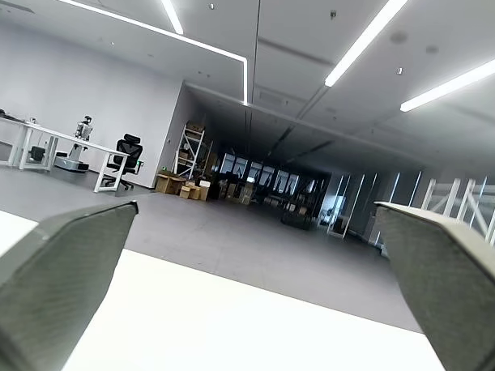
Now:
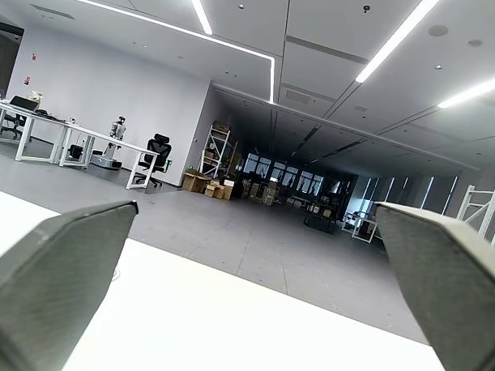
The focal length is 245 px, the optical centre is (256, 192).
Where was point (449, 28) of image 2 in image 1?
[409, 35]
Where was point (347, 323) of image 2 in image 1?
[312, 309]
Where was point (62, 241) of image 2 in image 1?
on the gripper
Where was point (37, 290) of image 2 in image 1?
on the gripper
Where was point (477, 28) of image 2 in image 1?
[434, 34]
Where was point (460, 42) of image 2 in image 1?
[419, 47]
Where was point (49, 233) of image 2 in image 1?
on the gripper
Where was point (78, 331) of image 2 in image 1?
on the gripper
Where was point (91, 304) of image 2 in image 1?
on the gripper
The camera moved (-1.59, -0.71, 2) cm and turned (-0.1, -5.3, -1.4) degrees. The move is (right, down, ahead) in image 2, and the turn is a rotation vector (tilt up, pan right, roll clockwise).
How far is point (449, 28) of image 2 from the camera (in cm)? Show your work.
Match in image 1: (409, 35)
Lens distortion: small
Corrected for the turn = (409, 35) rotated by (0.1, 5.3, 1.4) degrees = (447, 28)
Parallax in x = 447 - 449 = -2 px, too small to triangulate
Depth by eye ≈ 192.1 cm
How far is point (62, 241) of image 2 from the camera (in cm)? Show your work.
Match in image 1: it moves with the camera, so can't triangulate
Depth by eye ≈ 5.6 cm
